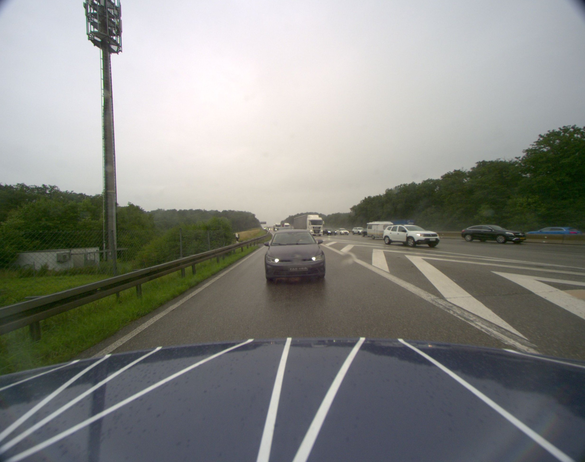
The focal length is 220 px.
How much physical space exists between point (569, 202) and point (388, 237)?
6243 cm

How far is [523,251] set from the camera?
1311 centimetres

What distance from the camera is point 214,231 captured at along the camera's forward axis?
43.5 ft

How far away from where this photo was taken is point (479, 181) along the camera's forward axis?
215ft

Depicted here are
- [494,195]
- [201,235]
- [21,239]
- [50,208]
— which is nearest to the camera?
[201,235]

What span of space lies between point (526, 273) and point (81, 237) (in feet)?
161

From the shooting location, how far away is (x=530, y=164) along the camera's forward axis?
5225 cm

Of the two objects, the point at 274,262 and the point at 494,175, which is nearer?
the point at 274,262

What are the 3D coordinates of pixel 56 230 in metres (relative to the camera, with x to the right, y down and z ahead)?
(-35.16, -0.13, 31.72)

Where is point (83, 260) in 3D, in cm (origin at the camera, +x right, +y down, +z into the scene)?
(-2994, 430, 3062)

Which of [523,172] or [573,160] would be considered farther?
[523,172]

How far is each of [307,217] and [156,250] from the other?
29741 millimetres

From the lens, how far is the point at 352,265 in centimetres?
873

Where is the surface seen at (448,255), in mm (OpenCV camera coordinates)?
(7937, 1227, 11169)

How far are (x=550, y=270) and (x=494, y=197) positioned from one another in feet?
250

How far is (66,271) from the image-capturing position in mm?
24273

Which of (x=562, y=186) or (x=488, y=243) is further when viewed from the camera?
(x=562, y=186)

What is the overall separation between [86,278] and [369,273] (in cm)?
3031

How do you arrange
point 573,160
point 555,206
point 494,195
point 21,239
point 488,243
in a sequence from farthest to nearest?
point 494,195, point 555,206, point 573,160, point 21,239, point 488,243

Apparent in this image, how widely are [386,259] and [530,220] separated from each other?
67623mm

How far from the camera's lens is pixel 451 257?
1039 cm

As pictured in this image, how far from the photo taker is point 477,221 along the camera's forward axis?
66.2 m

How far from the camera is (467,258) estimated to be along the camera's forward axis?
9822 mm
